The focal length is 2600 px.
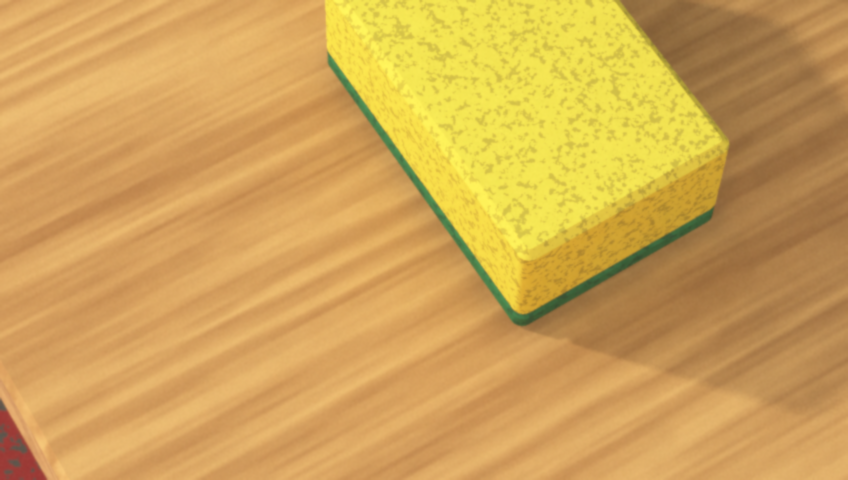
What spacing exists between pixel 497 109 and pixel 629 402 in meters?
0.077

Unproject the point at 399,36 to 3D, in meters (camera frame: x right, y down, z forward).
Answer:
(-0.006, -0.049, 0.628)

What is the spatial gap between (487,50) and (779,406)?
0.111 m

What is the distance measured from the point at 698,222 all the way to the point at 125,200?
0.143 meters

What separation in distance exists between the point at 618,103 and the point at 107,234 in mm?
131

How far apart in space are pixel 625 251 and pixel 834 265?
0.054 meters

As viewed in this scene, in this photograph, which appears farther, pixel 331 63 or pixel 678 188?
pixel 331 63

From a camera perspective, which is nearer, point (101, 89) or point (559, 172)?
point (559, 172)

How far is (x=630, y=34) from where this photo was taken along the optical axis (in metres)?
0.629

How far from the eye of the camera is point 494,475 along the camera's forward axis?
0.617m

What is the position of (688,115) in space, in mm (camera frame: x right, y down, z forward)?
(63, -30, 619)

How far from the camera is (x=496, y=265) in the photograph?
62.3cm

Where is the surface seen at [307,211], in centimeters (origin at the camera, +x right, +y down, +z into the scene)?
(-2.9, -0.7, 64.9)

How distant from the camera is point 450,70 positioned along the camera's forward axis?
2.047 ft

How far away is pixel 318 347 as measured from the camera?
632 millimetres

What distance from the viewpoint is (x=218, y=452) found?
61.9 cm

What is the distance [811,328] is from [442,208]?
0.312 ft

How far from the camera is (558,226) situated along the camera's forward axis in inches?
23.81

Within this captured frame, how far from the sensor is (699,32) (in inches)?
26.57

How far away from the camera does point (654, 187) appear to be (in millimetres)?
611
